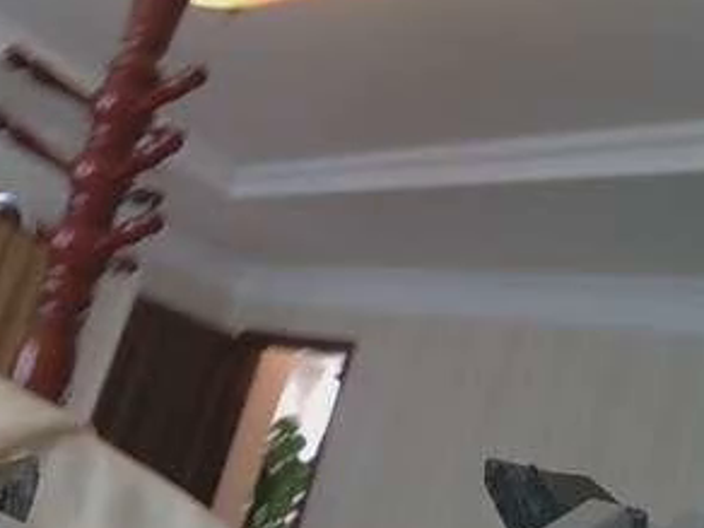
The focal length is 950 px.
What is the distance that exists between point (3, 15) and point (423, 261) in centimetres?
229.6

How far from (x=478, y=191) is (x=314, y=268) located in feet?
6.481

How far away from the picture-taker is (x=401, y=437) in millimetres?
4715

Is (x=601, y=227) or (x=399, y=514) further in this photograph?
(x=399, y=514)

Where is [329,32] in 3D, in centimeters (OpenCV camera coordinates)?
(-7.9, -75.5, 309.1)

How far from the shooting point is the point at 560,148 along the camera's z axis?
339.7cm

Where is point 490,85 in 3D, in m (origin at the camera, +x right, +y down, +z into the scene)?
(0.443, -0.583, 3.169)

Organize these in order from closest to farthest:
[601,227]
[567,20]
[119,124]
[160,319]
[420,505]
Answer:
[119,124], [567,20], [601,227], [420,505], [160,319]

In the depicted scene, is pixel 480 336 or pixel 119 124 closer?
pixel 119 124

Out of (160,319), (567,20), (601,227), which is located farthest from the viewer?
(160,319)

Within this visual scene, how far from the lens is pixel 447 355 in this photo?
4726 mm

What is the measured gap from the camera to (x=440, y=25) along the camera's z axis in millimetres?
2882

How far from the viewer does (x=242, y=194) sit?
4510 millimetres

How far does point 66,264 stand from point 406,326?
154.98 inches

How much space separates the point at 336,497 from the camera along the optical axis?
482.4 cm

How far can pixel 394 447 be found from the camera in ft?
15.446

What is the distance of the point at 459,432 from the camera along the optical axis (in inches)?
176.98

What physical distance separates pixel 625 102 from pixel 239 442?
3.403m

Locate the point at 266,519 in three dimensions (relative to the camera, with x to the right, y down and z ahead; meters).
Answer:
(-0.495, 1.465, 5.395)

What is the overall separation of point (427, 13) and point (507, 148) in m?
0.847

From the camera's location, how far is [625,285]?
13.841ft

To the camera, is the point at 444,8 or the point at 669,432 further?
the point at 669,432

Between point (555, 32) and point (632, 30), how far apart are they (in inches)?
8.28
